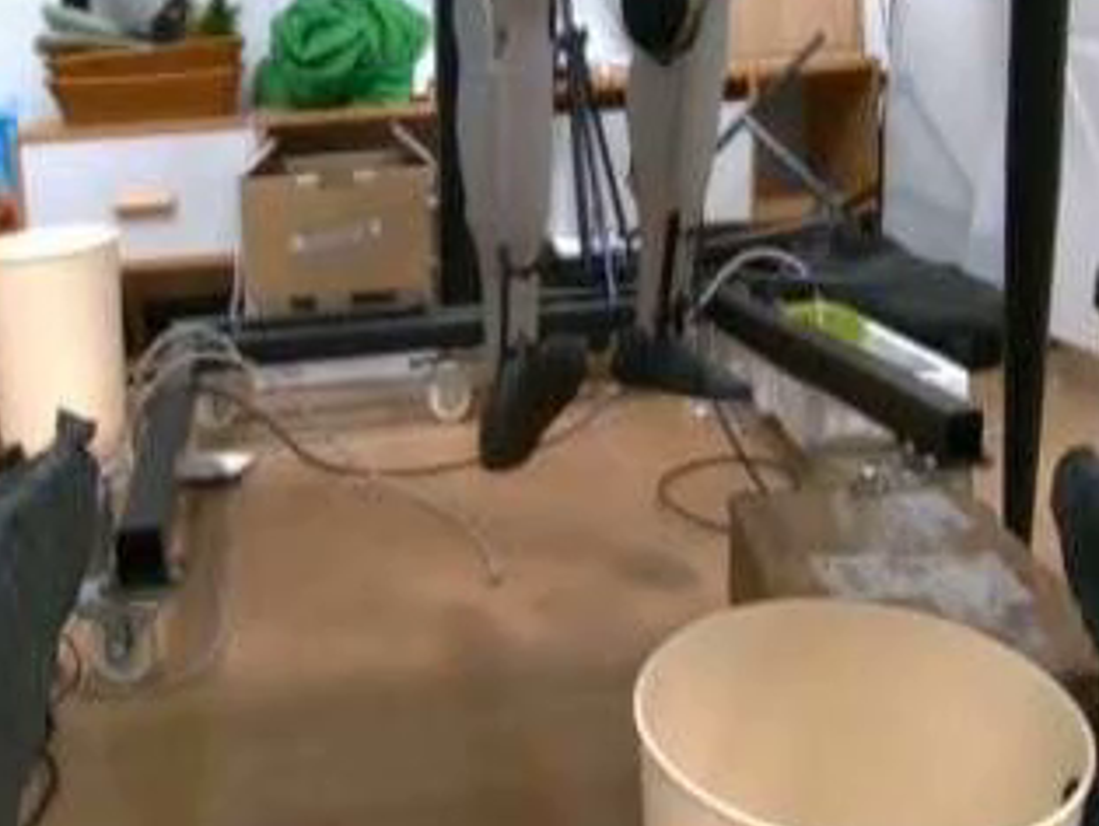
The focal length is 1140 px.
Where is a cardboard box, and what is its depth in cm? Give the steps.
Position in the image: (337, 225)
Opposite edges: (244, 236), (433, 224)
Size in pixels = √((433 - 244)² + (236 - 224)²) = 189 px
Physical size ≈ 34.8 cm
Depth = focal length · physical size / size in pixels = 1140 · 34.8 / 189 = 209.9 cm
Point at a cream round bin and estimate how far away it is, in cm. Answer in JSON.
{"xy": [866, 775], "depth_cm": 67.8}
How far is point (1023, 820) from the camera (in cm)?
59.8
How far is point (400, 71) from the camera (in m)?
2.273
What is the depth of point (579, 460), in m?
1.775
